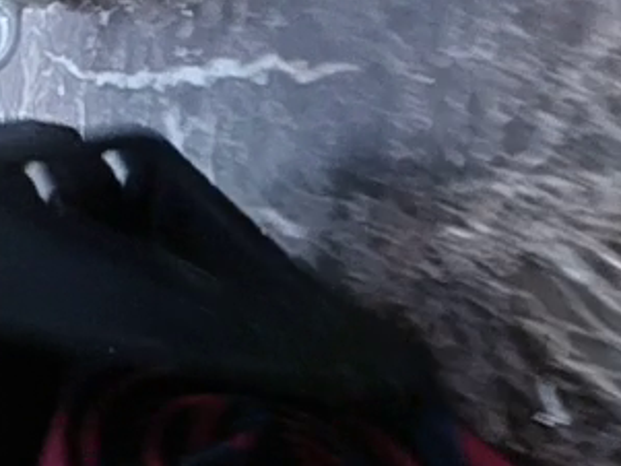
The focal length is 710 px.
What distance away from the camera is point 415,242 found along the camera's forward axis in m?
0.115

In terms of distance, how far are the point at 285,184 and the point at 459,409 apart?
0.212ft

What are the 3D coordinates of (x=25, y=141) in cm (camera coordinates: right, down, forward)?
(-5.1, -1.8, 12.1)

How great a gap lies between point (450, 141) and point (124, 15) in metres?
0.176

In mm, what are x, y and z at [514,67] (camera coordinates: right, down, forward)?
(29, -24, 98)

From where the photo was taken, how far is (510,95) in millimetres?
98

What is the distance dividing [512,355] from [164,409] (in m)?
0.058

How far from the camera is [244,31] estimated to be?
0.548ft

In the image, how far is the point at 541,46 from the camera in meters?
0.093

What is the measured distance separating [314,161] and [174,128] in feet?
0.244

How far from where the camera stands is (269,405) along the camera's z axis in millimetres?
114

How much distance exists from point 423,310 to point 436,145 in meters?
0.027

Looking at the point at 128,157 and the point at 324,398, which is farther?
the point at 128,157

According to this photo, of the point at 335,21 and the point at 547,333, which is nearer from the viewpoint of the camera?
the point at 547,333

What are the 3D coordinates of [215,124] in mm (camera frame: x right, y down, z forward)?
(-24, -28, 179)

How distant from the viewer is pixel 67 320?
0.300ft

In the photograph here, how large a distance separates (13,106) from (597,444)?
1.465 feet

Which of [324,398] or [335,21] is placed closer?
[324,398]

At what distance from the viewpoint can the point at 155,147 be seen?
13.6cm

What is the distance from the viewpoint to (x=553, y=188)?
0.092 meters

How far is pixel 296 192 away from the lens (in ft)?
0.479
